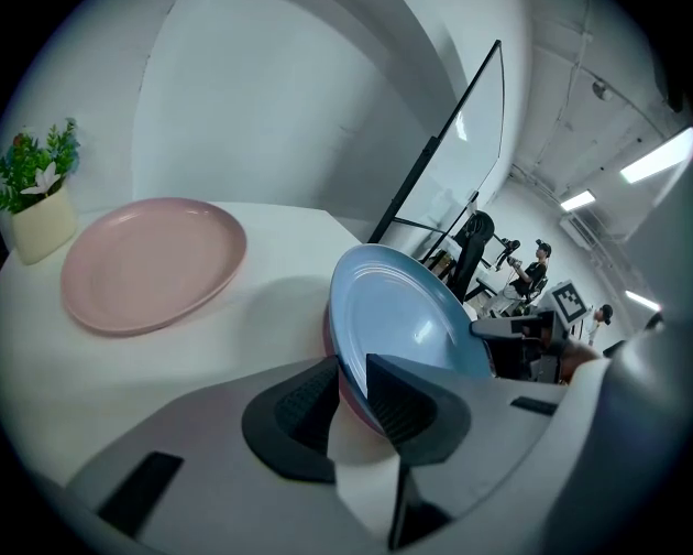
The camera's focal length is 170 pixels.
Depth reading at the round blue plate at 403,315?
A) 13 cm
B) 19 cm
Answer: B) 19 cm
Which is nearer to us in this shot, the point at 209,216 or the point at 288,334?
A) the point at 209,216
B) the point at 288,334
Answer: B) the point at 288,334
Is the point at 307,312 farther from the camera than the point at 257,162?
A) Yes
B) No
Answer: B) No
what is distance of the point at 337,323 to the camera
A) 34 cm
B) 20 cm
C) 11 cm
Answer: C) 11 cm
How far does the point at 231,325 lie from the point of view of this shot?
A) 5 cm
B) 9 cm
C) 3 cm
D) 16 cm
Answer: D) 16 cm
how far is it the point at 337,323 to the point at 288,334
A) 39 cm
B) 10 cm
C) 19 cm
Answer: B) 10 cm
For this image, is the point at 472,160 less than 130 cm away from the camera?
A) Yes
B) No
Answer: A) Yes
